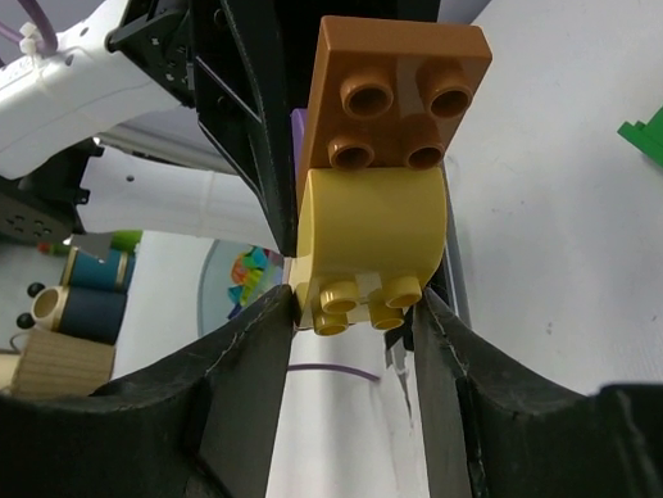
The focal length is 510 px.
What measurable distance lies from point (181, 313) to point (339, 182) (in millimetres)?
1350

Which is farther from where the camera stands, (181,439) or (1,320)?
(1,320)

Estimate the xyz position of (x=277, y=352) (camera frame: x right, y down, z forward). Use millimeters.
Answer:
(-13, 25, 124)

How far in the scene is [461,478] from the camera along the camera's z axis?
0.06 m

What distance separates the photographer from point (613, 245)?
34.4 cm

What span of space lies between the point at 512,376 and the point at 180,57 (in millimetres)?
257

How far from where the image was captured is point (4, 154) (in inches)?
14.72

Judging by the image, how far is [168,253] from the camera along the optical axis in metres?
1.73

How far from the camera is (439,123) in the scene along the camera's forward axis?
0.10m

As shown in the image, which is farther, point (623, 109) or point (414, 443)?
point (414, 443)

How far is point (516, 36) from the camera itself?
50.1cm

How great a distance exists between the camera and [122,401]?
6.5 centimetres

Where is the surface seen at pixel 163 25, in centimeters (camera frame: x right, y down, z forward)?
(-8.6, -11.5, 26.1)

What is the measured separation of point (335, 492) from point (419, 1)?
600 mm

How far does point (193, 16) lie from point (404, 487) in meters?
0.47

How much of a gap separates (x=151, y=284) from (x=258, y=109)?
1808 mm

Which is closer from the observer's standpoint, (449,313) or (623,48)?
(449,313)

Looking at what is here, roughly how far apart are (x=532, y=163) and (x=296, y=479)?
1.764ft

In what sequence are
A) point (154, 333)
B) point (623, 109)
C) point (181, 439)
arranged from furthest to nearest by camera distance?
point (154, 333) > point (623, 109) > point (181, 439)

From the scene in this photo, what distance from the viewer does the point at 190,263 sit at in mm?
1431

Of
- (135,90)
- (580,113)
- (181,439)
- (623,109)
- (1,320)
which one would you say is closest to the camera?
(181,439)

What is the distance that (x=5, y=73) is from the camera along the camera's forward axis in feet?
1.14

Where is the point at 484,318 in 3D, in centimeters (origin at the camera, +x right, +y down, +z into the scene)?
(13.9, 6.3, 44.9)
